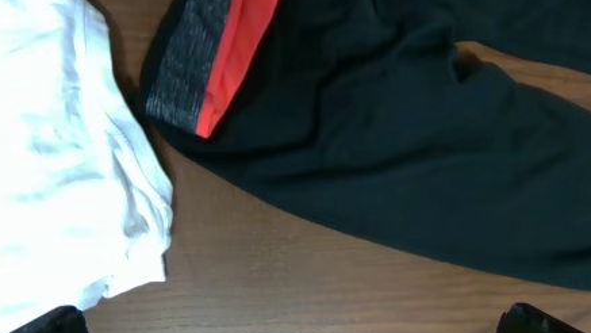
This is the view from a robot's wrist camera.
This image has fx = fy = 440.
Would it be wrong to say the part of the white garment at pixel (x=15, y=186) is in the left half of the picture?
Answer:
no
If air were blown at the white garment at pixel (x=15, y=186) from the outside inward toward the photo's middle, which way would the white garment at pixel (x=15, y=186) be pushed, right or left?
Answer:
right
